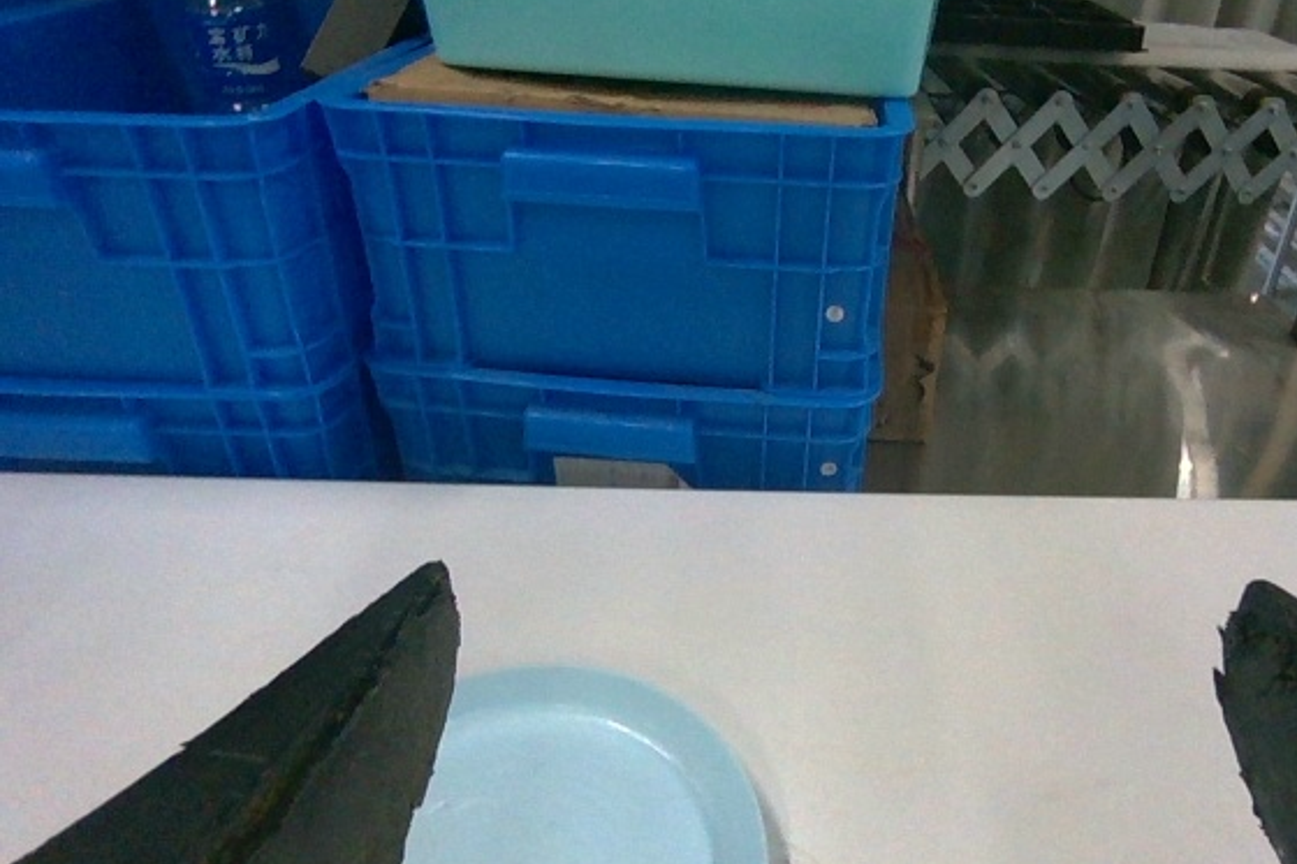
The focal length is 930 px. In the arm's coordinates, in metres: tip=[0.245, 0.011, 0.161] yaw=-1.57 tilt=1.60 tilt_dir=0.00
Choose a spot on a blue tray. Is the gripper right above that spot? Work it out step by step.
Blue tray: pixel (582, 814)
Spot straight below the gripper: below the picture
Error right in the picture ≈ -0.073 m
Error up in the picture ≈ 0.155 m
Picture right, in the arm's axes = (cos(yaw), sin(yaw)) = (cos(-1.57), sin(-1.57)) = (0.001, -1.000)
Picture up, in the arm's axes = (-sin(yaw), cos(yaw)) = (1.000, 0.001)
Move = error right × picture right + error up × picture up = -0.073 × (0.001, -1.000) + 0.155 × (1.000, 0.001) = (0.155, 0.073) m
Target = tip + move = (0.245, 0.011) + (0.155, 0.073) = (0.400, 0.084) m
Length of the move = √(0.155² + 0.073²) = 0.171 m
Lined up (within 0.02 m)? 0.171 ≥ 0.02, so no
